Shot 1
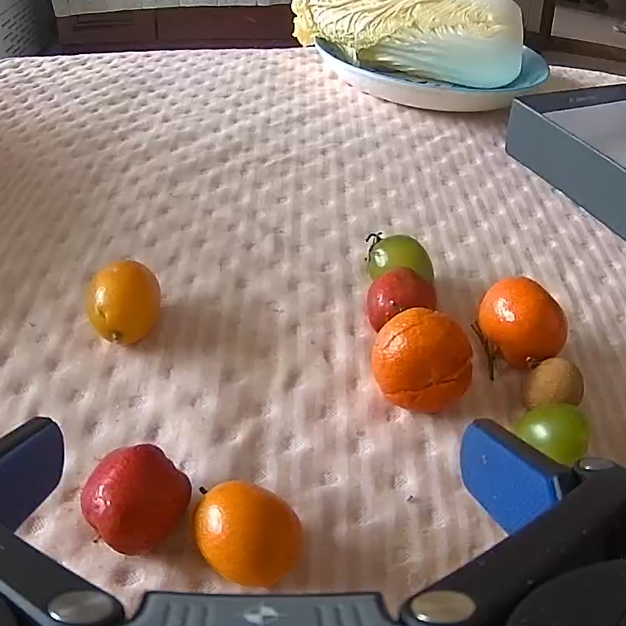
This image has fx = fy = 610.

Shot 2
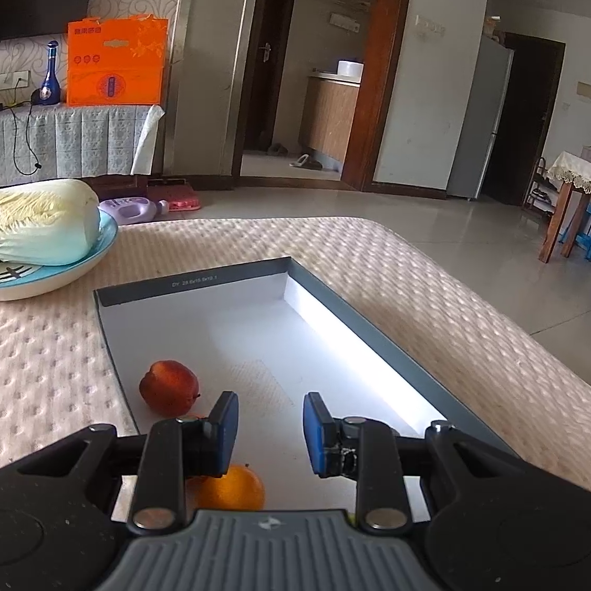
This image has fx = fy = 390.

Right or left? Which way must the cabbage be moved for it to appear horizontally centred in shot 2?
right
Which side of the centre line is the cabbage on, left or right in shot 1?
right
